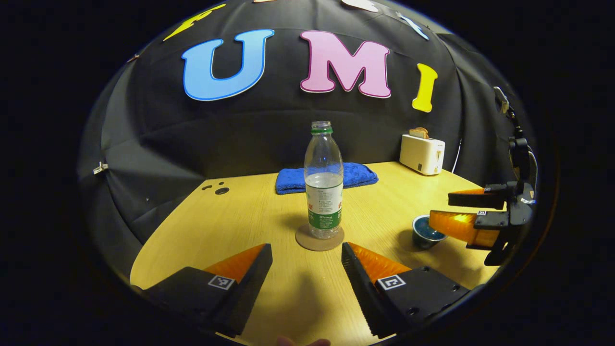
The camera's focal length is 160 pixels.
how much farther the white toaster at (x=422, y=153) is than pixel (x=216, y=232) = 0.242 m
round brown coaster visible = Y
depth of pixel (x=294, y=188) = 0.479 m
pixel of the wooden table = (x=230, y=226)
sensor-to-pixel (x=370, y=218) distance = 0.325 m
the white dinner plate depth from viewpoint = not visible
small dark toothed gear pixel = not in the image
